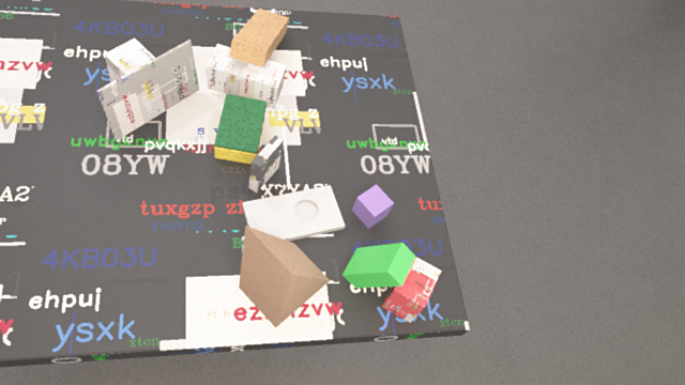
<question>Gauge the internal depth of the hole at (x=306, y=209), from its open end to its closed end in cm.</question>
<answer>about 0.7 cm</answer>
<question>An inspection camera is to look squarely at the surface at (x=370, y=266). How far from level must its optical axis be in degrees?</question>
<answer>about 34°</answer>
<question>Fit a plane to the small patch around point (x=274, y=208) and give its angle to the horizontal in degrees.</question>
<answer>about 0°</answer>
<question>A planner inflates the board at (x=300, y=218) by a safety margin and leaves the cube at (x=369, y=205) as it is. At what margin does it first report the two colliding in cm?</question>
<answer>about 2.0 cm</answer>
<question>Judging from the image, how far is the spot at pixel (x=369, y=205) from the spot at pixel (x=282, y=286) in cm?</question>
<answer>about 21.4 cm</answer>
